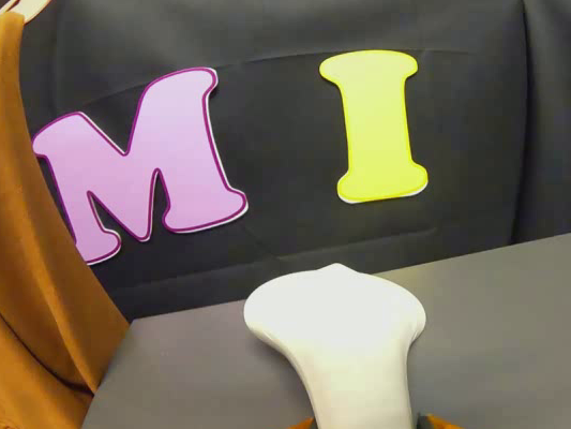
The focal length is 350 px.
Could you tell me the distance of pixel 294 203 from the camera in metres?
0.64

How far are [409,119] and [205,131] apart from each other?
14.16 inches

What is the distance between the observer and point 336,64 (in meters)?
0.56

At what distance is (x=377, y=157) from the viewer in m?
0.62

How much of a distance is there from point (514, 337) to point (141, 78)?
66.5 centimetres

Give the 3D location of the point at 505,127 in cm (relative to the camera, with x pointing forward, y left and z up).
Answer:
(59.2, -42.1, 22.6)

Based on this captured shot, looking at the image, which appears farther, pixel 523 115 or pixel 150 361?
pixel 523 115

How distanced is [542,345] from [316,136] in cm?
52.6

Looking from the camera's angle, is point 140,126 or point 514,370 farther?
point 140,126

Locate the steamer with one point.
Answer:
(348, 358)

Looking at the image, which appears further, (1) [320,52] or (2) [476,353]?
(1) [320,52]

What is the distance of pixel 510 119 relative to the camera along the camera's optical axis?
586 millimetres

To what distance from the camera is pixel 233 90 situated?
569 millimetres

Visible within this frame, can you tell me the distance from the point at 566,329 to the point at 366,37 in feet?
1.94

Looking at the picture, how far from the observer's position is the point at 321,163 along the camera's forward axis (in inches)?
24.34

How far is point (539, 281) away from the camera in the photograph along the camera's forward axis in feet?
0.63

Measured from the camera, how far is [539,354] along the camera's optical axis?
0.13 meters

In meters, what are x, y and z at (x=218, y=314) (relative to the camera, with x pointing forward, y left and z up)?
(0.270, 0.057, -0.089)
